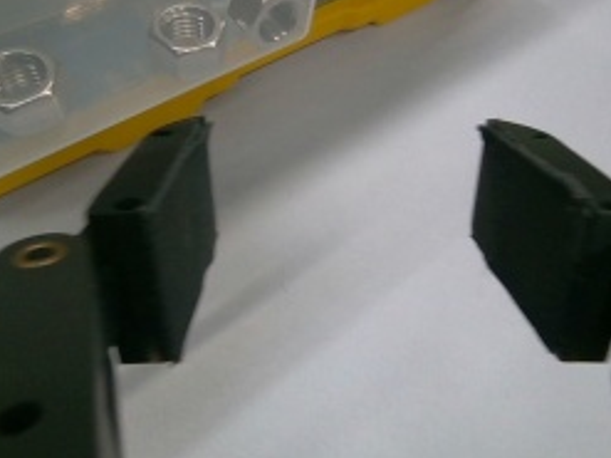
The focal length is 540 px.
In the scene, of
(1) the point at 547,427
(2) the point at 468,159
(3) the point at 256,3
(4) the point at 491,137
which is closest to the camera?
(4) the point at 491,137

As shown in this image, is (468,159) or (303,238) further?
(468,159)

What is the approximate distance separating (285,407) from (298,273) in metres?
0.062

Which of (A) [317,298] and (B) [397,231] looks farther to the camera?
(B) [397,231]

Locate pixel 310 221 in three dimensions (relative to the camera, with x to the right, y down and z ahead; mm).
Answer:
(3, -4, 275)

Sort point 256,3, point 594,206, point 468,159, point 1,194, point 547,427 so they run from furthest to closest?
point 468,159, point 1,194, point 547,427, point 256,3, point 594,206

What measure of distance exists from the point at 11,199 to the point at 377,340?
19.0 centimetres

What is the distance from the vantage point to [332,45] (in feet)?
1.112

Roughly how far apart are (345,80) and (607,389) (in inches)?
8.49

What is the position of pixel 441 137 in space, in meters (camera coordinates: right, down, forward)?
(0.079, -0.054, 0.310)

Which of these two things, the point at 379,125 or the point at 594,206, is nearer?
the point at 594,206

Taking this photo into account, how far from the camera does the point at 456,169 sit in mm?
300

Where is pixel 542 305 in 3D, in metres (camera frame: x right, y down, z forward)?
(0.040, 0.013, 0.090)

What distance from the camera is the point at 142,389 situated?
22.7cm

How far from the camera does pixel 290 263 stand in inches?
10.32

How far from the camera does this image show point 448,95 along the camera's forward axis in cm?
32.8

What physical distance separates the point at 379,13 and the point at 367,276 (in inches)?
7.12

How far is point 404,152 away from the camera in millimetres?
302

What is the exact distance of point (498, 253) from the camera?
104 mm

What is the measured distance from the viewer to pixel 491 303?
26.2 cm

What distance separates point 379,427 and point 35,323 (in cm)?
18.9

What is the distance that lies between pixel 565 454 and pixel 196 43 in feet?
0.727

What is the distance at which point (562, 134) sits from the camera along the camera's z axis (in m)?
0.321
